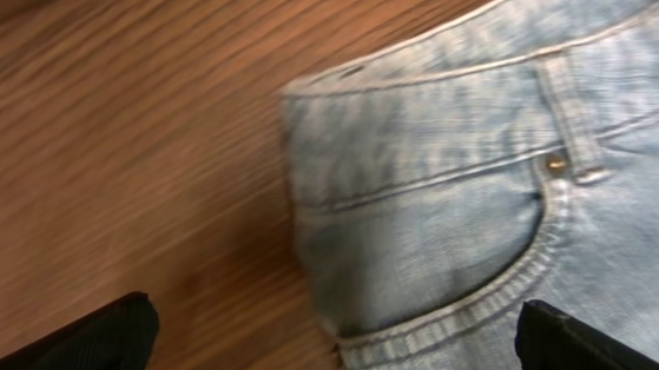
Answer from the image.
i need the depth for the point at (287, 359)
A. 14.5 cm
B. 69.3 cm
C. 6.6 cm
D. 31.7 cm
A
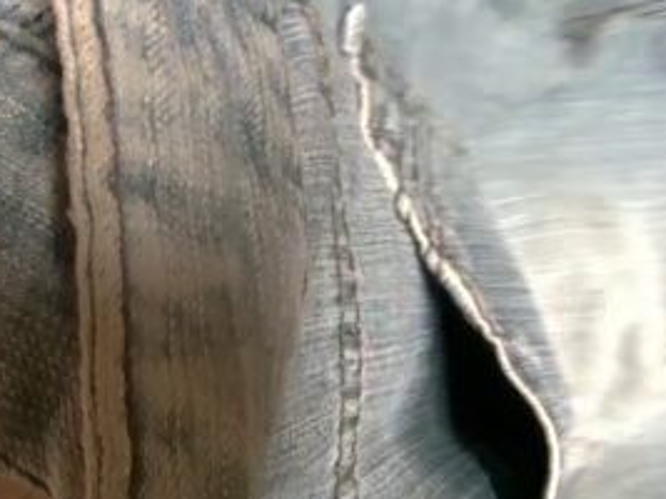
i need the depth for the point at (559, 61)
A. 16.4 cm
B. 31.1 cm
B
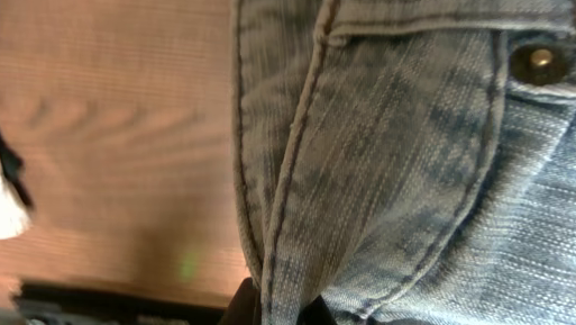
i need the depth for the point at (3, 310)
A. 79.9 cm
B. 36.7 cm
B
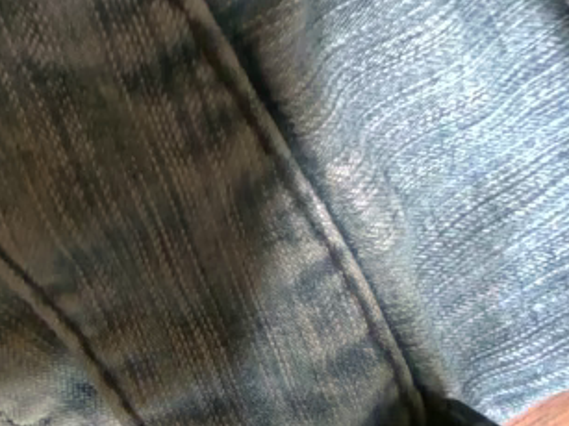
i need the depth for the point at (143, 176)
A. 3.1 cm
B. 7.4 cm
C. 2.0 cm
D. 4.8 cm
B
